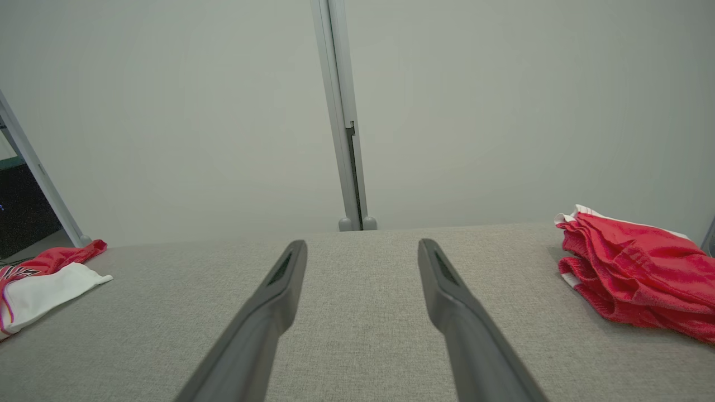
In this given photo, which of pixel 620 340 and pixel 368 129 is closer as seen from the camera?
pixel 620 340

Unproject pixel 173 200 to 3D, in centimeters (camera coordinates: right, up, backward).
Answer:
(-57.2, -0.3, -84.9)

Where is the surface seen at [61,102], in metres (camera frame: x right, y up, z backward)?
(-0.857, 0.283, -0.751)

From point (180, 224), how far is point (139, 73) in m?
0.451

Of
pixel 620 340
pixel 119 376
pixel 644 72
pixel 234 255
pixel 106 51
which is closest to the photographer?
pixel 620 340

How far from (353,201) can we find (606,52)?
66.3cm

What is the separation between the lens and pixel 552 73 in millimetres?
587

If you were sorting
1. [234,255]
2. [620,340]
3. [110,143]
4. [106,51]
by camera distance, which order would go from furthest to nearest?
[110,143] → [106,51] → [234,255] → [620,340]

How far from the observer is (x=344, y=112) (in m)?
0.687

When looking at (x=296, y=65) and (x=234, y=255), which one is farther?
(x=296, y=65)

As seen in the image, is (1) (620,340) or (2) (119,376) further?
(2) (119,376)

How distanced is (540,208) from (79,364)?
896mm

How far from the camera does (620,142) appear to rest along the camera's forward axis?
0.621 meters

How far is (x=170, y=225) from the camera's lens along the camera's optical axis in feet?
2.927

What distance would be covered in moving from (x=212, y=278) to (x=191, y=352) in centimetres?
12.9

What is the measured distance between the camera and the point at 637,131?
60.5 cm

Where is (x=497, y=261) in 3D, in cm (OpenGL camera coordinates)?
(16.6, -7.3, -32.4)

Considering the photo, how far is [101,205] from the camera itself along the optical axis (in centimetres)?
88.7

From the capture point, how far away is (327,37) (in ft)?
2.045

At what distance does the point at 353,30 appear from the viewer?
60.9 cm

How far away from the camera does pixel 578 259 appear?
275 millimetres

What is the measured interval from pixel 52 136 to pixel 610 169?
1565 millimetres

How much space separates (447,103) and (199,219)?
2.628 feet
